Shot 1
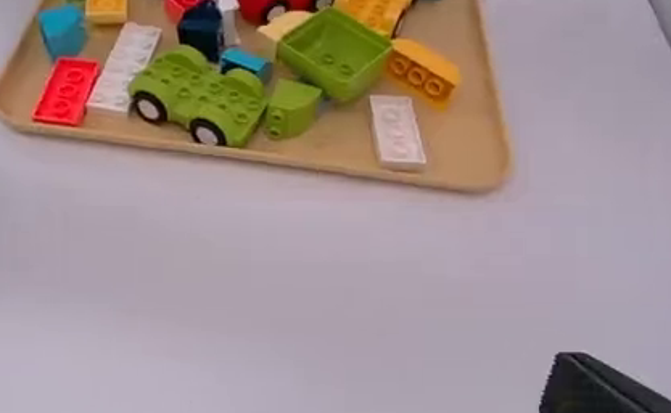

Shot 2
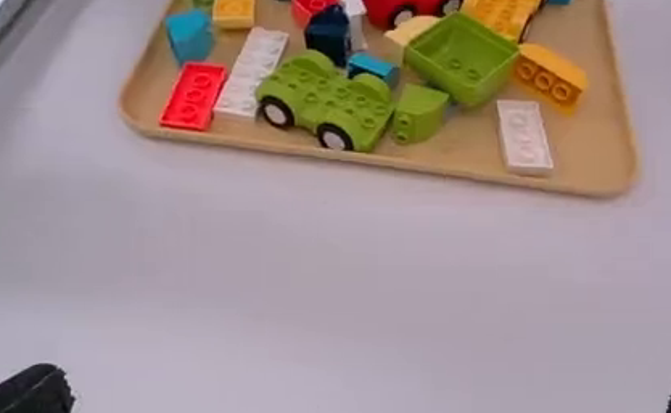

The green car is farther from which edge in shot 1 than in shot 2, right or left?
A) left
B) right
B
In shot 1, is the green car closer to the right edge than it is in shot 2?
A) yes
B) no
B
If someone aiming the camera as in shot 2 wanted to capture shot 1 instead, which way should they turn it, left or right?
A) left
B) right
B
